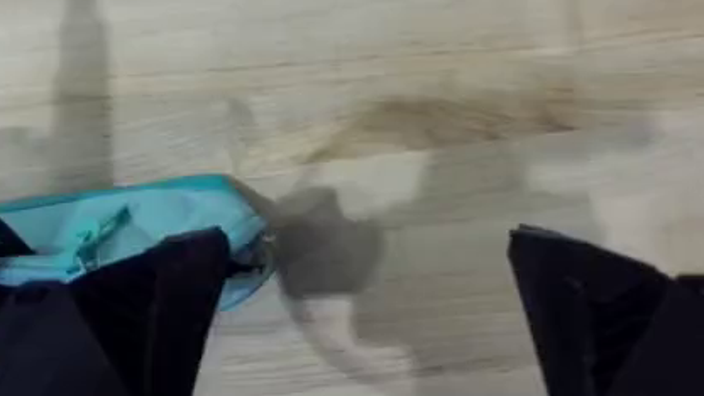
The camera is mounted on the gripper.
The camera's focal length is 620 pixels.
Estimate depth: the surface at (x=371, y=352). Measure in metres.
roughly 0.373 m
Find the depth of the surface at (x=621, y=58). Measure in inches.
roughly 14.4 in
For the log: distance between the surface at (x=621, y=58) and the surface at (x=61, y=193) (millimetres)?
roughly 349 mm
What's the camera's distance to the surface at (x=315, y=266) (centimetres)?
roughly 37.5 cm
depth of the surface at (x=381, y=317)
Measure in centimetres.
roughly 37.3 cm
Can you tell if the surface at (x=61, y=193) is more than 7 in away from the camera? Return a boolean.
true
